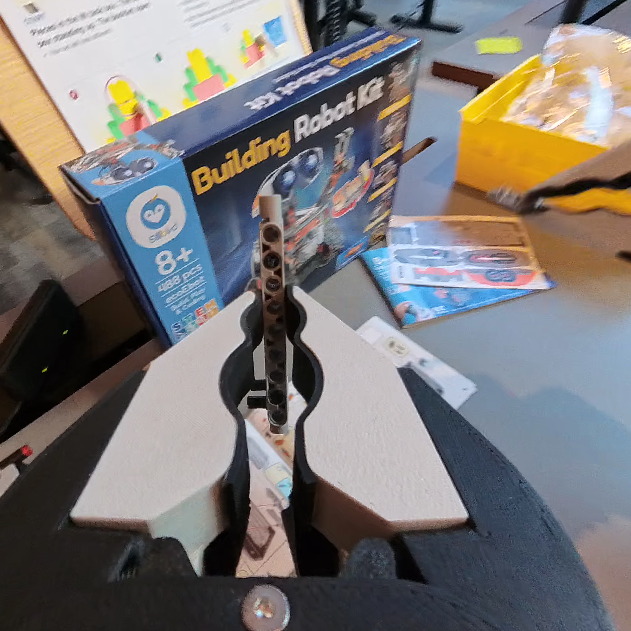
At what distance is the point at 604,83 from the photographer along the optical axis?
564 mm

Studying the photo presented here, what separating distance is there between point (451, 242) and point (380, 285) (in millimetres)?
122

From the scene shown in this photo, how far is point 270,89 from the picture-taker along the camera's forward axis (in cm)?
32.1

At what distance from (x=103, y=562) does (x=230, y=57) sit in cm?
45.6

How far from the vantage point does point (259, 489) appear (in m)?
0.32

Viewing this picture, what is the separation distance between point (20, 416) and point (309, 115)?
0.40 meters

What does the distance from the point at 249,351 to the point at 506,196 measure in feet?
0.74

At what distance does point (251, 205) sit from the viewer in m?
0.33

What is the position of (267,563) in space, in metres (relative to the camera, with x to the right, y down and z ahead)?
(-0.037, 0.183, 0.290)

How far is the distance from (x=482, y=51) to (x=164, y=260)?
0.90 metres

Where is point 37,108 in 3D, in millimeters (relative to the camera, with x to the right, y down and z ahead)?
(-208, -154, 288)

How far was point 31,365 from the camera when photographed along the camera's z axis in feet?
1.27

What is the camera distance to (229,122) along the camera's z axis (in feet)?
0.95

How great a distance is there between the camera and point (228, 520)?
7.2 cm

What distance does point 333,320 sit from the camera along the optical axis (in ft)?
0.38

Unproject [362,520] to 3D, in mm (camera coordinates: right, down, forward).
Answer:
(7, 33, 65)

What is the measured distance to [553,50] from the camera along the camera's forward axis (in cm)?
58.2
